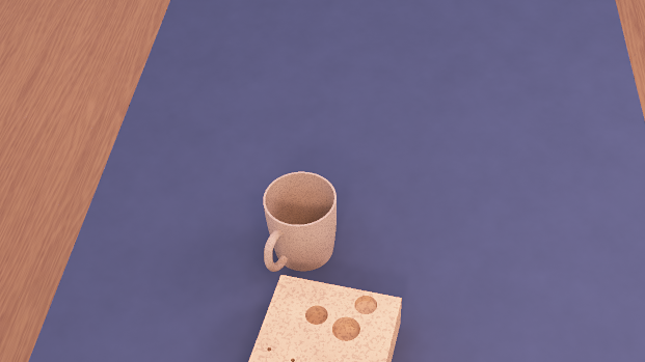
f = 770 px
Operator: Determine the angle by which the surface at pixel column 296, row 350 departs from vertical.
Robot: approx. 90 deg
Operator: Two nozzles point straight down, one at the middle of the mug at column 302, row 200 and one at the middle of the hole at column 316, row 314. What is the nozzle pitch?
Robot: approx. 13.5 centimeters
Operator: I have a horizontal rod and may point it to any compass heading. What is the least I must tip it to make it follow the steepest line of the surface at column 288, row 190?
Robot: approx. 88 deg
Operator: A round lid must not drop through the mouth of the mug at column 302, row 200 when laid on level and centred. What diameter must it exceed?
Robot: approx. 8.0 centimeters
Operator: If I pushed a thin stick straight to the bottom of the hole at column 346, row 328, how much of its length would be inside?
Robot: approx. 1.8 centimeters
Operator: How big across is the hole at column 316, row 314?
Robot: approx. 2.5 centimeters
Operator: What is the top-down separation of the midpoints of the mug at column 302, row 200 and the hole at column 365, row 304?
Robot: approx. 14.2 centimeters
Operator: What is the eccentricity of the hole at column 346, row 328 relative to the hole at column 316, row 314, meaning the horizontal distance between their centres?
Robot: approx. 3.7 centimeters
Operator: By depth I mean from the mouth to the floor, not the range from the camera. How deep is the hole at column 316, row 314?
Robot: approx. 1.8 centimeters
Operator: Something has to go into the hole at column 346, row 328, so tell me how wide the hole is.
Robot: approx. 3.0 centimeters
